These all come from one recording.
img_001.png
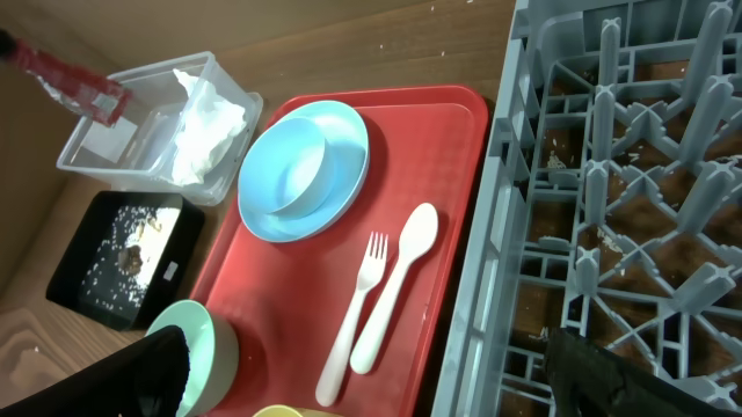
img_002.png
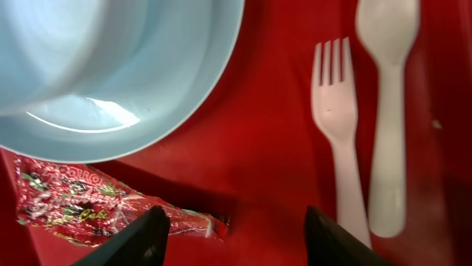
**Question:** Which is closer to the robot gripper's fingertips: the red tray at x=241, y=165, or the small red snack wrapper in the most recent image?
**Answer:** the red tray

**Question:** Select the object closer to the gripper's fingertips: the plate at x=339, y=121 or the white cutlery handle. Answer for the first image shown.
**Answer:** the white cutlery handle

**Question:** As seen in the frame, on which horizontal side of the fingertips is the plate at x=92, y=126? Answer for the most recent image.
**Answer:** left

